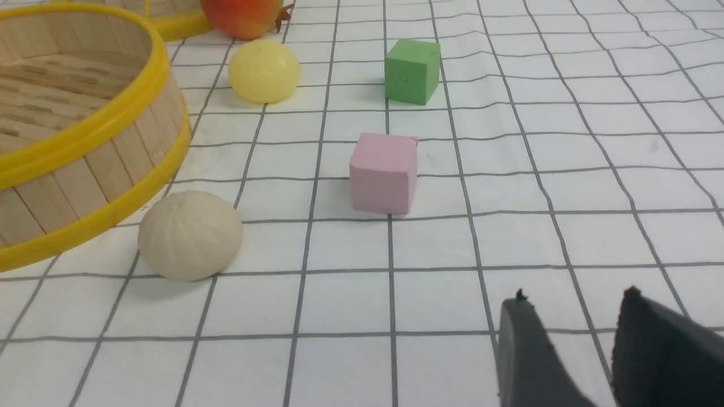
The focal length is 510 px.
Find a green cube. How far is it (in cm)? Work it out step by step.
Position in the image: (413, 55)
Endpoints: (407, 102), (415, 41)
Apparent span = √((415 − 407)² + (102 − 41)²) = 62 px
Physical span ≈ 4.6 cm
Depth = focal length × physical span / apparent span = 510 × 4.6 / 62 = 37.8 cm
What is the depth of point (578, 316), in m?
0.248
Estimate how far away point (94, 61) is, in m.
0.406
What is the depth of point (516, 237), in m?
0.288
